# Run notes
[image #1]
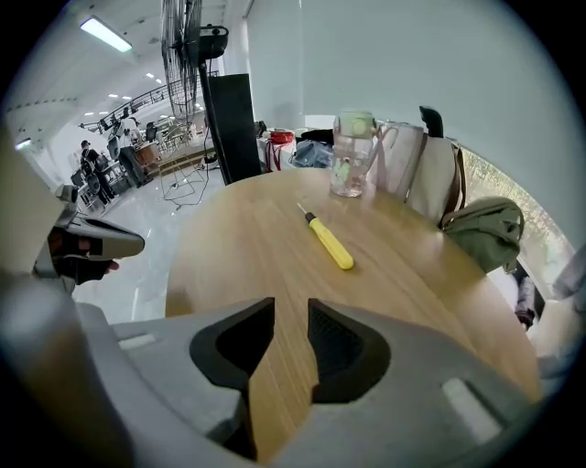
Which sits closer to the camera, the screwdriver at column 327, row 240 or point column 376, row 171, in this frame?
The screwdriver at column 327, row 240 is in front.
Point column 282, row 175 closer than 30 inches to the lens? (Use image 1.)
Yes.
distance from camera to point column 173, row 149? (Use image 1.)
Roughly 93.5 inches from the viewpoint.
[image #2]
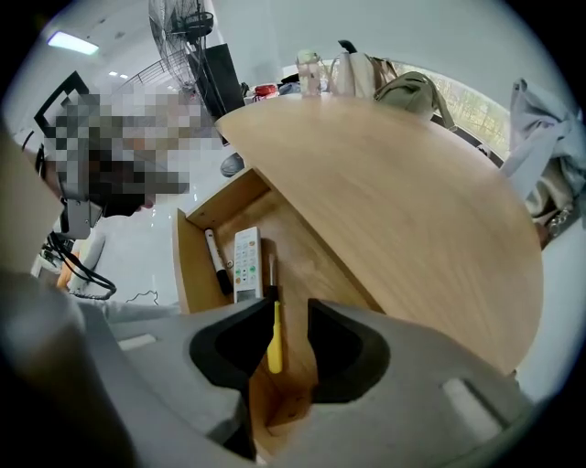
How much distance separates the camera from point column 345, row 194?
About 4.3 inches.
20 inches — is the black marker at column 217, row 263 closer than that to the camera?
Yes.
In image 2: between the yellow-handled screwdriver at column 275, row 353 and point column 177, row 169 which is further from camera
It would be point column 177, row 169.
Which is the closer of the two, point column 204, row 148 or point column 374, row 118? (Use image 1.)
Point column 374, row 118 is closer to the camera.
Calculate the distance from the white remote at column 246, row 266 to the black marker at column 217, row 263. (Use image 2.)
About 2.7 inches, straight-line.
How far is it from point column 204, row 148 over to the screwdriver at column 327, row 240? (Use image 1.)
The distance is about 129.4 inches.
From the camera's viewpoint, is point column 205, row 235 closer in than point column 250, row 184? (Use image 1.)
Yes.
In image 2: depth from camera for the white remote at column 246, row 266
About 7.3 inches.
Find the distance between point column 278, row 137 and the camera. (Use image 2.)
About 7.5 inches from the camera.
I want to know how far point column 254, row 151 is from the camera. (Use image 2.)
Close to 7.0 inches.
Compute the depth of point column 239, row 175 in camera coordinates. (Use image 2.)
Close to 8.9 inches.
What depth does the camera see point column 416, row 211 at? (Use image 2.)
About 3.5 inches from the camera.
